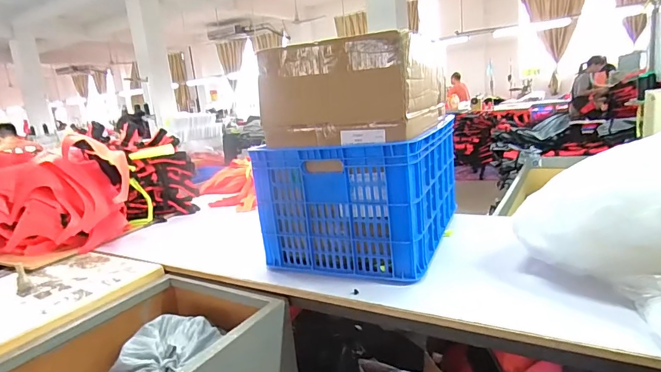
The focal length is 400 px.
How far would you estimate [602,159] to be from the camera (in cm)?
78.9

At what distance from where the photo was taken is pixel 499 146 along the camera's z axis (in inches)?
91.47

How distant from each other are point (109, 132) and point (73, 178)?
0.397 m

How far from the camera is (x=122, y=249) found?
127.6 cm

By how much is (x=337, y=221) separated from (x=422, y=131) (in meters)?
0.289

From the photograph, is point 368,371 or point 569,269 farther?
point 368,371

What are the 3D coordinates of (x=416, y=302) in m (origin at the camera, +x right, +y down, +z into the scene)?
(0.225, 0.305, 1.053)

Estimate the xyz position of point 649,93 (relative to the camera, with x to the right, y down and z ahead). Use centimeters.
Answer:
(108.2, -31.3, 136.0)

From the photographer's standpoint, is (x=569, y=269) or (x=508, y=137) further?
(x=508, y=137)

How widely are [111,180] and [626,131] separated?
215.2 cm

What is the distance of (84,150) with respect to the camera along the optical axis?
52.65 inches

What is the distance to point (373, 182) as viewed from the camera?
0.849 m

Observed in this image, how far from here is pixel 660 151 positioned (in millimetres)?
699

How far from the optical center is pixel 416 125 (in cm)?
87.8

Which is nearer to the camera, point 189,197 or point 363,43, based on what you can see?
point 363,43

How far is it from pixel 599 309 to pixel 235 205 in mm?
1300

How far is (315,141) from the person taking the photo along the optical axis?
891 mm

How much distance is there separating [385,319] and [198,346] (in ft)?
1.370

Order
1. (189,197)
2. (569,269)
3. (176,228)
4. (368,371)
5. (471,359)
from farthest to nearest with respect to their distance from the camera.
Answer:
(189,197), (176,228), (368,371), (471,359), (569,269)

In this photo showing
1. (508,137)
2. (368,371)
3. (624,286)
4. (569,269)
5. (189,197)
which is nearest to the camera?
(624,286)

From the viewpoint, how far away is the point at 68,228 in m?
1.274

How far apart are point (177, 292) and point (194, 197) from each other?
594 millimetres

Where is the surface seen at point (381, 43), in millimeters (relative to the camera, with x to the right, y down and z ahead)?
(102, -283, 795)
